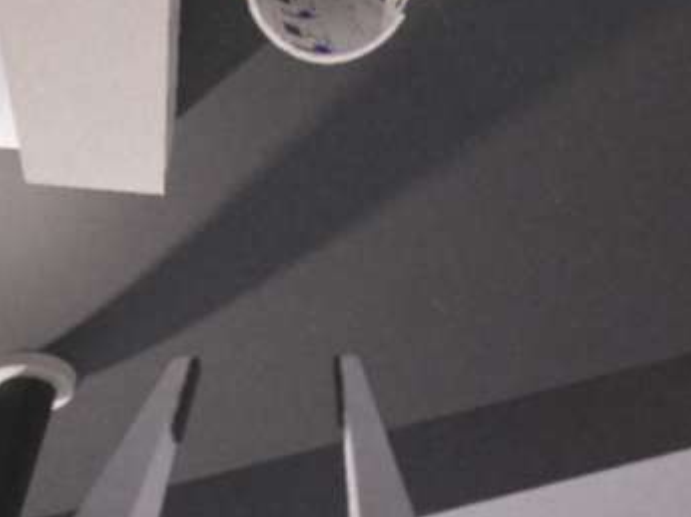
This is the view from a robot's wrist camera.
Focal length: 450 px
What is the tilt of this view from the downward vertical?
roughly 45 deg
